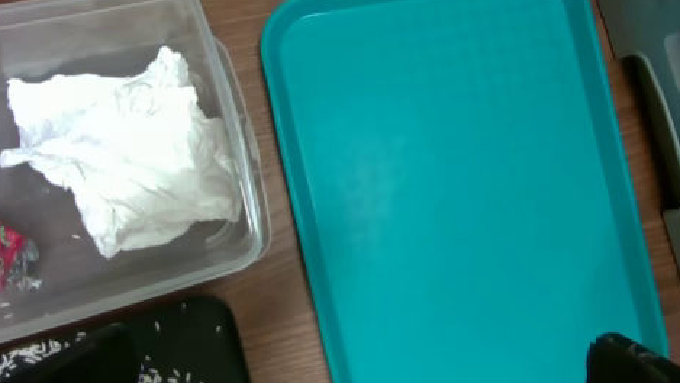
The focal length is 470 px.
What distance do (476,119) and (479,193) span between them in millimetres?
67

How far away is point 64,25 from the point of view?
0.995ft

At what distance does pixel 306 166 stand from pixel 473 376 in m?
0.23

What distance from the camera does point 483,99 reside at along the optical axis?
0.42 meters

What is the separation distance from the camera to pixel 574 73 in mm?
430

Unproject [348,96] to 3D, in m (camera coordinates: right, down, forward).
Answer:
(0.008, -0.082, 0.404)

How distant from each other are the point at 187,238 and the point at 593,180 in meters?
0.36

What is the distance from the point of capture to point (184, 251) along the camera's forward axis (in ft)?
1.25

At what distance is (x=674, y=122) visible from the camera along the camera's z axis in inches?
15.80

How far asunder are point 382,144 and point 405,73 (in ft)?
0.22

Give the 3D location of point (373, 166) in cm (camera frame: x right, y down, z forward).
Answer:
(2.9, -2.2, 40.4)

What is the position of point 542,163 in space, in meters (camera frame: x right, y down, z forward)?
(0.187, -0.026, 0.423)

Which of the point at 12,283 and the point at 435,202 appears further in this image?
the point at 435,202

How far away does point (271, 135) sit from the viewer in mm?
398

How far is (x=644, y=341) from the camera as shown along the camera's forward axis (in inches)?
16.76

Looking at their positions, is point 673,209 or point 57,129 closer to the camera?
point 57,129

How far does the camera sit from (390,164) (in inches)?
15.98

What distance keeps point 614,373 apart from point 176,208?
32.1 cm

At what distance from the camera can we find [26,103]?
35.8cm

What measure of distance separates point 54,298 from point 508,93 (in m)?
0.41

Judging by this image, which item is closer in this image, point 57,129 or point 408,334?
point 57,129
